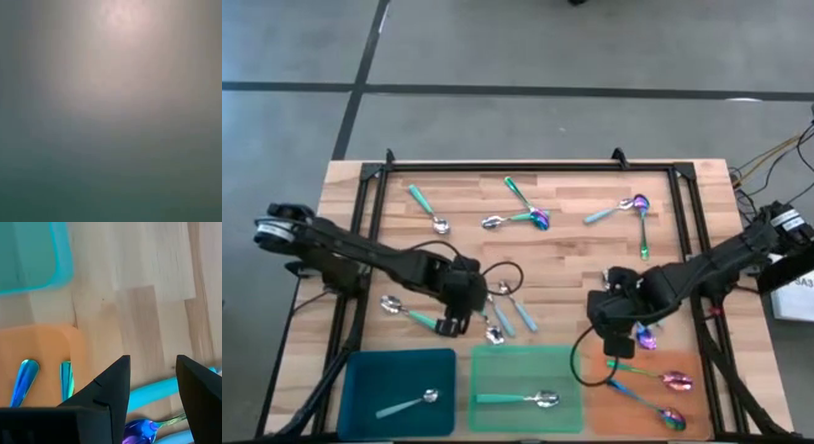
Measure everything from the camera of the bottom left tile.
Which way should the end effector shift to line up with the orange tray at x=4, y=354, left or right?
left
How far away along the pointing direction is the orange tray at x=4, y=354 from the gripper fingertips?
around 10.1 cm
